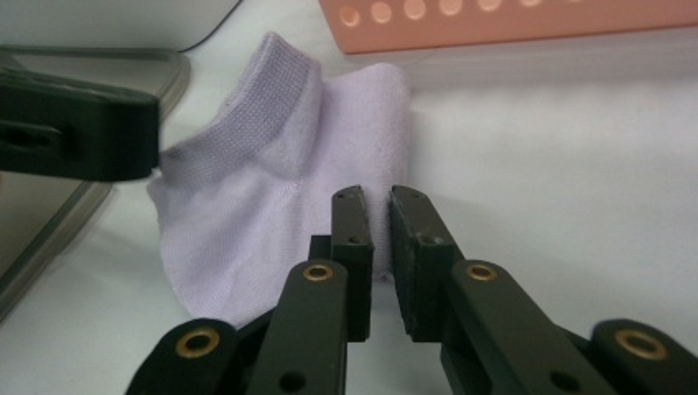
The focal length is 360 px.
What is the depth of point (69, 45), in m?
0.281
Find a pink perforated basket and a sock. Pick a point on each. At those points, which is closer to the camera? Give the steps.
Pink perforated basket: at (374, 25), depth ~ 16.3 cm
Sock: at (303, 137), depth ~ 12.2 cm
Comparison: 12.2 < 16.3
Answer: sock
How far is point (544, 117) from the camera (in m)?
0.129
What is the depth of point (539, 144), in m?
0.124
